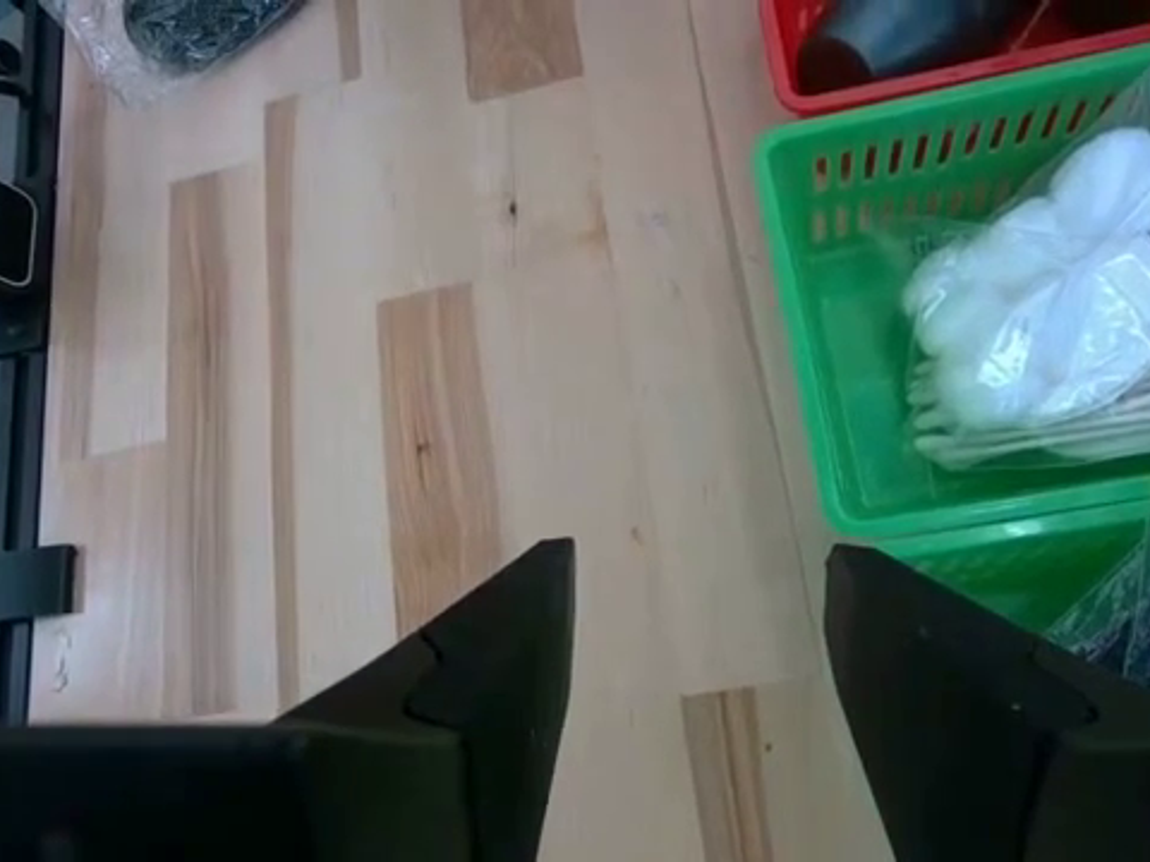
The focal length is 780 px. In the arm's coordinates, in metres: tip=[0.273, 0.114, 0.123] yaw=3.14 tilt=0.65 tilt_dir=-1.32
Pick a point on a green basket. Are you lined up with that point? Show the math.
Green basket: pixel (930, 154)
Spot straight below the gripper: (743, 611)
Gap right in the picture ≈ 0.061 m
Gap up in the picture ≈ 0.125 m
Picture right, in the arm's axes = (cos(yaw), sin(yaw)) = (cos(3.14), sin(3.14)) = (-1.000, 0.002)
Picture up, in the arm's axes = (-sin(yaw), cos(yaw)) = (-0.002, -1.000)
Move = gap right × picture right + gap up × picture up = 0.061 × (-1.000, 0.002) + 0.125 × (-0.002, -1.000) = (-0.061, -0.125) m
New position = tip + move = (0.273, 0.114) + (-0.061, -0.125) = (0.212, -0.011) m
Distance to move = √((-0.061)² + (-0.125)²) = 0.139 m
Lined up (within 0.02 m)? 0.139 ≥ 0.02, so no
